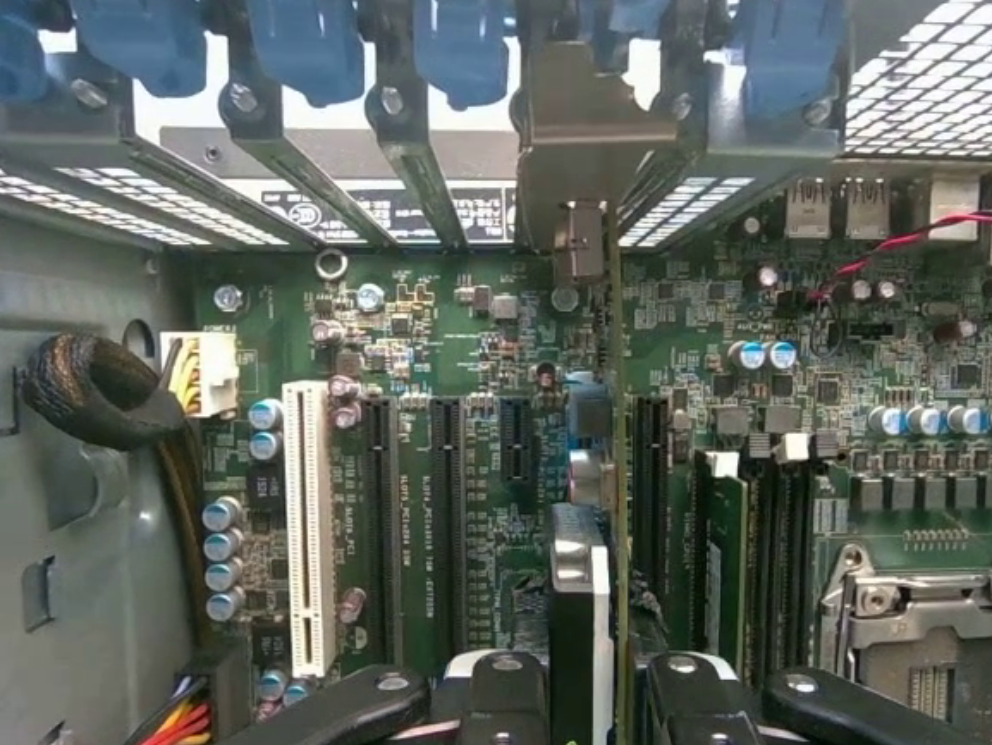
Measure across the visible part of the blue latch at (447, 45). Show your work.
True span ≈ 1.2 cm
Edge pixels: (415, 45), (506, 45)
Apparent span = 506 - 415 = 91 px
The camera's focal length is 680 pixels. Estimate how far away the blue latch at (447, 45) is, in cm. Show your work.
Depth = focal length * true span / apparent span = 680 * 1.2 / 91 = 9.0 cm
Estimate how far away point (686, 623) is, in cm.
21.3
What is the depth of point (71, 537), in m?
0.156
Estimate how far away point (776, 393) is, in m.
0.211
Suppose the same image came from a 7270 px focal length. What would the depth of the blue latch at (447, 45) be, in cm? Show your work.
Depth = focal length * true span / apparent span = 7270 * 1.2 / 91 = 95.9 cm
